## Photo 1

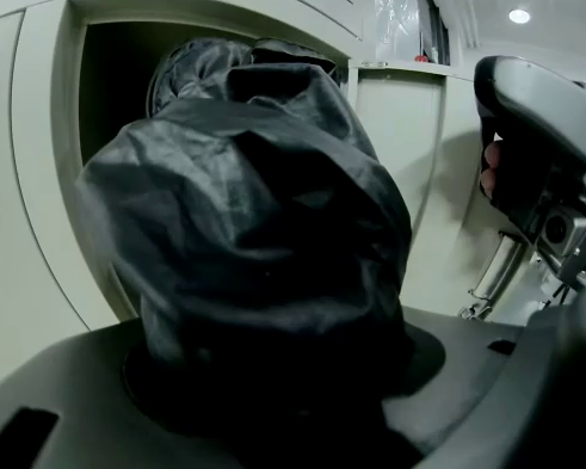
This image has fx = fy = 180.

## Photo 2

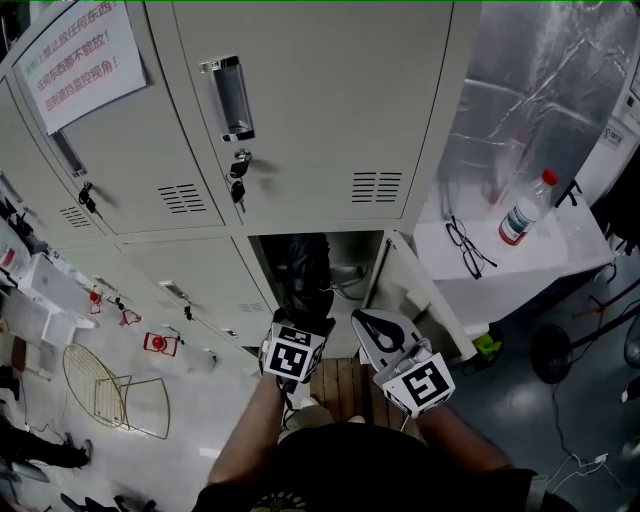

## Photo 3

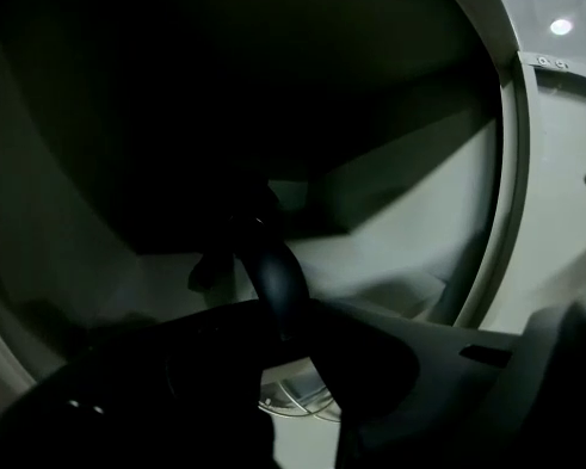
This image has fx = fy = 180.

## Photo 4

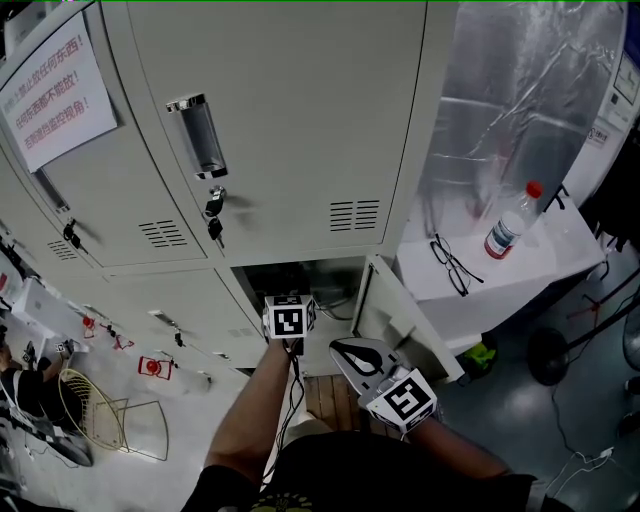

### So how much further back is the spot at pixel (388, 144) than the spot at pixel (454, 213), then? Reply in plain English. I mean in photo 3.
The spot at pixel (388, 144) is more remote from the camera than the spot at pixel (454, 213) by 6.7 cm.

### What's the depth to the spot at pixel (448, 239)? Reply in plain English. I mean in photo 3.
Seen from the camera, the spot at pixel (448, 239) lies at a depth of 16.6 cm.

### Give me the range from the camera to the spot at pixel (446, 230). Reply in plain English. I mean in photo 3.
The spot at pixel (446, 230) is at a depth of 16.6 cm.

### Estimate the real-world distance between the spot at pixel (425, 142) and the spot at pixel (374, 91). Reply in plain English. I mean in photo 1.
The vector from the spot at pixel (425, 142) to the spot at pixel (374, 91) has a length of 7.9 cm.

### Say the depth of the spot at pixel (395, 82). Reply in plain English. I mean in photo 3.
The distance between the lens and the spot at pixel (395, 82) is 16.7 cm.

